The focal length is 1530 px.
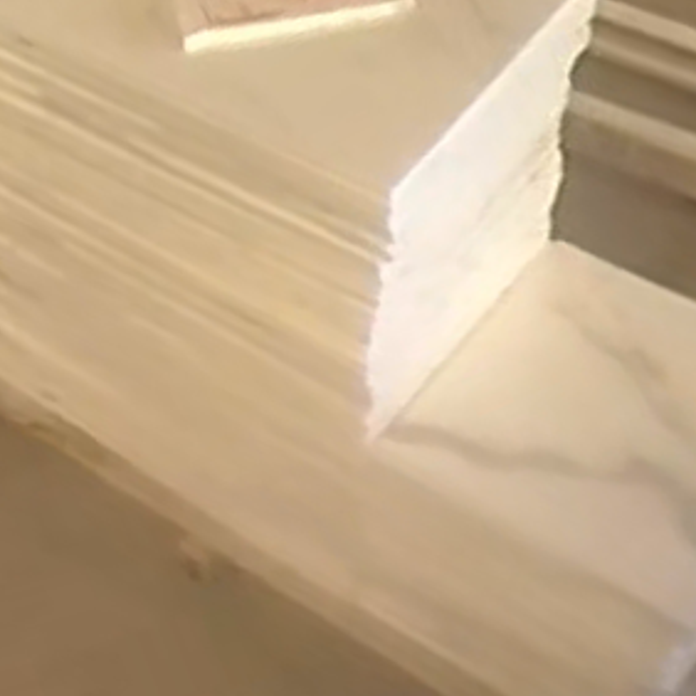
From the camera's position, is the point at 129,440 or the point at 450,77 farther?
the point at 129,440

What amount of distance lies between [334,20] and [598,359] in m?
0.467

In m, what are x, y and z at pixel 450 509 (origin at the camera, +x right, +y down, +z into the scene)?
(0.098, 0.156, 1.477)

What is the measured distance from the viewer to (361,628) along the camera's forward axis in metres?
1.626

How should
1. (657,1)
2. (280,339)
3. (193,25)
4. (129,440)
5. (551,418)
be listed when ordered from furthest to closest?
(657,1)
(129,440)
(551,418)
(280,339)
(193,25)

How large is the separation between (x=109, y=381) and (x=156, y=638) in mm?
316

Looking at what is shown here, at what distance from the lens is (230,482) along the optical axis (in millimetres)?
1637

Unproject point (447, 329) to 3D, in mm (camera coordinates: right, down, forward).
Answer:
(90, -16, 1390)

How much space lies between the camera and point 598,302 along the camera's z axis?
4.962 feet

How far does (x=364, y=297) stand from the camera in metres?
1.205

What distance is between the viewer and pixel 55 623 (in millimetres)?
1816

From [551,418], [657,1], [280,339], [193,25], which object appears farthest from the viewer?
[657,1]

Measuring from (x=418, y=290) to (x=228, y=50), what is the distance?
25.4 centimetres

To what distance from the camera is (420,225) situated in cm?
120.5

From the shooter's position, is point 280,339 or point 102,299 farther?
point 102,299

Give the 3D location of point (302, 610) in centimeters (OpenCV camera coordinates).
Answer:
(-5.0, 28.6, 165.7)

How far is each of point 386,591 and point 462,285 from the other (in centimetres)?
38.3

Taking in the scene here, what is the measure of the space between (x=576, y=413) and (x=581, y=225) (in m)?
0.680

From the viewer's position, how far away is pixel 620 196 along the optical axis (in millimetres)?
2114

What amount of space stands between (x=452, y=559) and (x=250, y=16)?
22.76 inches

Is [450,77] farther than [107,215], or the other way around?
[107,215]

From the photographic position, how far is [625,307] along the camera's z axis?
150.1 centimetres

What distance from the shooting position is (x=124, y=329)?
1.574 m
